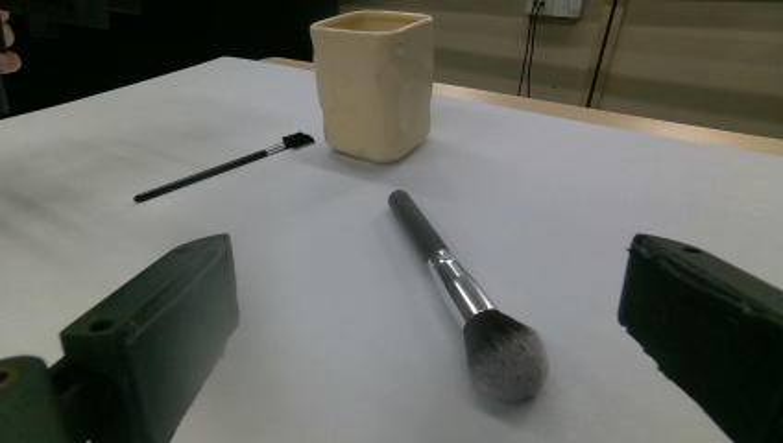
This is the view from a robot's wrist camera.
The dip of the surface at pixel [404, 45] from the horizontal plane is 89 degrees.
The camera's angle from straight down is 54 degrees.
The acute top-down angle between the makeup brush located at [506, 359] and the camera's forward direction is 14 degrees.
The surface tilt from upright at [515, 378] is 25 degrees.
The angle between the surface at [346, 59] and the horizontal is 88 degrees.
